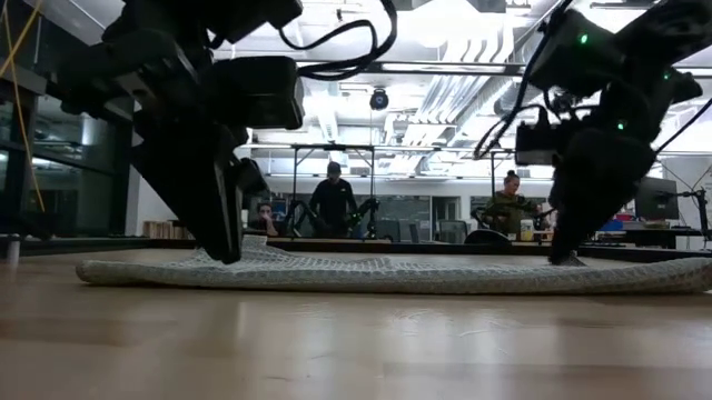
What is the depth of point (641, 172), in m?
0.268
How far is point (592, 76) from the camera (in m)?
0.337
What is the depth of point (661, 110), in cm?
33.3
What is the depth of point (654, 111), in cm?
33.0
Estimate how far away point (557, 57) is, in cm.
33.6
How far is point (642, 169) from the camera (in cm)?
26.2
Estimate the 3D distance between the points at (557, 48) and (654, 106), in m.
0.102
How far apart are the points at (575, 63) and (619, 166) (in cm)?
10.1
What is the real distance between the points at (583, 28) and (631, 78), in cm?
6.7
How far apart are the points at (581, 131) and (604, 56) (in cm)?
10.3
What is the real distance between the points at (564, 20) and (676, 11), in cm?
8.9
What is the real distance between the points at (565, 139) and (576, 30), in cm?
11.7
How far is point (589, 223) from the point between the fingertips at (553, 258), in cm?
4.5
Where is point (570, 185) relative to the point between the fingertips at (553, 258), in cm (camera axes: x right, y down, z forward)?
0.6, -7.0, -1.7
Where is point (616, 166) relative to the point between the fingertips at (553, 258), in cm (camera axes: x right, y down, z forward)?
4.4, -8.7, -2.3
